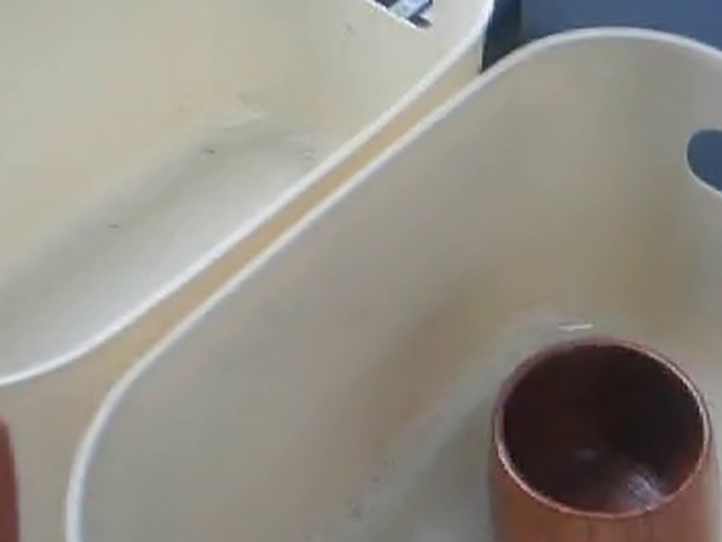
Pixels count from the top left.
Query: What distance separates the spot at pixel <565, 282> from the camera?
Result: The spot at pixel <565, 282> sits about 392 mm away.
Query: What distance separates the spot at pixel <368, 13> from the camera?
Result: The spot at pixel <368, 13> sits about 423 mm away.
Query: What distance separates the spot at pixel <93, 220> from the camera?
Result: The spot at pixel <93, 220> sits about 471 mm away.
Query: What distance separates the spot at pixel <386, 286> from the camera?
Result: The spot at pixel <386, 286> sits about 321 mm away.
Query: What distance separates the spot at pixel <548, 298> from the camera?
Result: The spot at pixel <548, 298> sits about 398 mm away.
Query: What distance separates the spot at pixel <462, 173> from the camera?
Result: The spot at pixel <462, 173> sits about 321 mm away.
